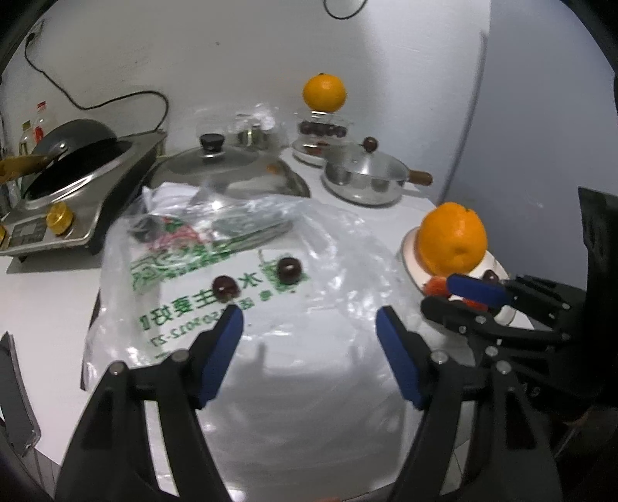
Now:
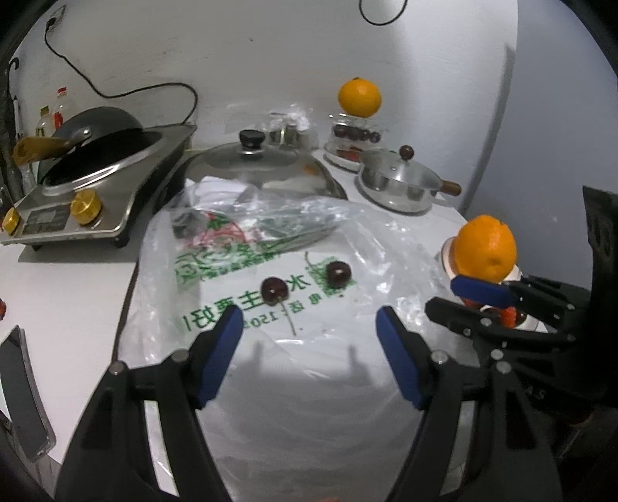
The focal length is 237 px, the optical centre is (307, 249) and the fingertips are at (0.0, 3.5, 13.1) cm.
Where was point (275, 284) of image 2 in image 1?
[225, 282]
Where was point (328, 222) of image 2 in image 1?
[276, 219]
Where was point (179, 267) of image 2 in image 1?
[141, 269]
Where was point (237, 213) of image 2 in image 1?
[190, 216]
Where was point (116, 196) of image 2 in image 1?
[86, 206]
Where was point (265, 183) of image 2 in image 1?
[230, 184]
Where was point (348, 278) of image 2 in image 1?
[299, 274]
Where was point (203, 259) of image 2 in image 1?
[162, 261]
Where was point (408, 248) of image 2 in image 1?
[360, 241]
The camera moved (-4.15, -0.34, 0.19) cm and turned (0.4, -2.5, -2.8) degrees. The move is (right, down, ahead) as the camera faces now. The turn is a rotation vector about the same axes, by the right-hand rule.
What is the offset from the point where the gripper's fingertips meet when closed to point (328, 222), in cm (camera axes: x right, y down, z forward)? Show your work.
Same point in image 1: (276, 219)
Lens distortion: small
Without the rotation = (276, 219) rotated by (-0.4, 2.5, 2.8) degrees = (288, 220)
Parallax in x = 288 - 328 = -40 px
Pixels from centre = 288 - 307 = -19 px
Depth = (focal length · move right - pixels from centre · move ahead) / parallax = (237 · (-4.15) - (-19) · 0.19) / (-40) = (-983.55 - (-3.61)) / (-40) = -979.94 / (-40) = 24.5 cm
Right of the camera = (x - centre x) · depth / focal length = (328 - 307) · 24.5 / 237 = 2.2 cm
Down from the camera = (y - centre y) · depth / focal length = (222 - 249) · 24.5 / 237 = -2.8 cm
Offset = (right, down, depth) - fingertips = (2.2, -2.8, 24.5) - (0.0, 3.5, 13.1) = (2.2, -6.3, 11.4) cm
Is that point where the fingertips would close? no
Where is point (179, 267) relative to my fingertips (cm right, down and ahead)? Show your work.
Same point in image 1: (141, 269)
Lens distortion: too large to triangulate
Estimated depth ≈ 21.5 cm
Right of the camera ≈ -13.0 cm
Down from the camera ≈ 1.8 cm
Offset = (right, down, depth) - fingertips = (-13.0, 1.8, 21.5) - (0.0, 3.5, 13.1) = (-13.0, -1.7, 8.4) cm
Is that point where the fingertips would close? no
